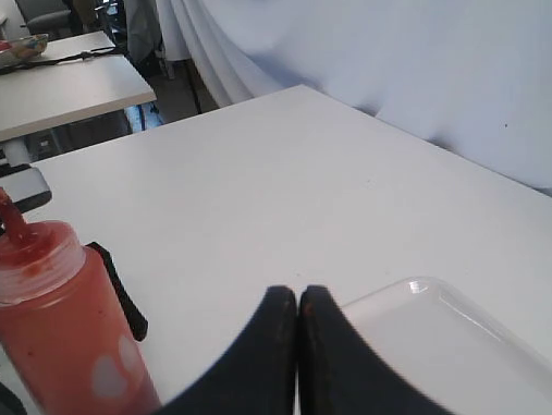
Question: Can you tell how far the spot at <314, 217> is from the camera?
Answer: Estimated at 61 cm.

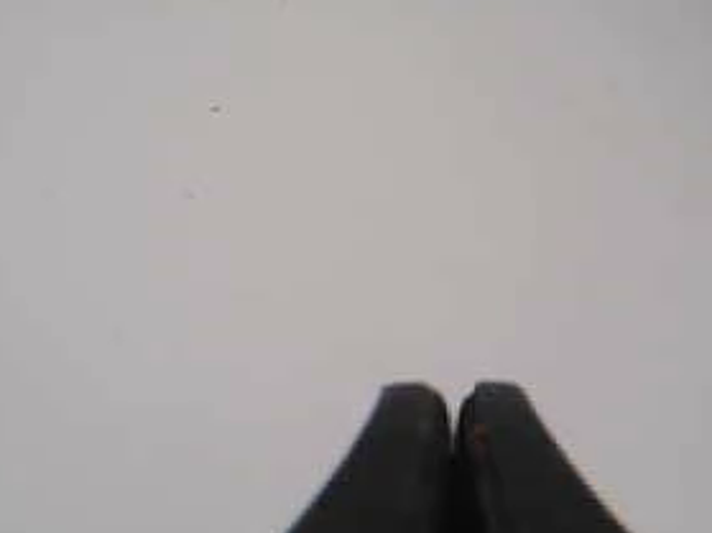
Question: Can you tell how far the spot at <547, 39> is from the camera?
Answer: Estimated at 57 cm.

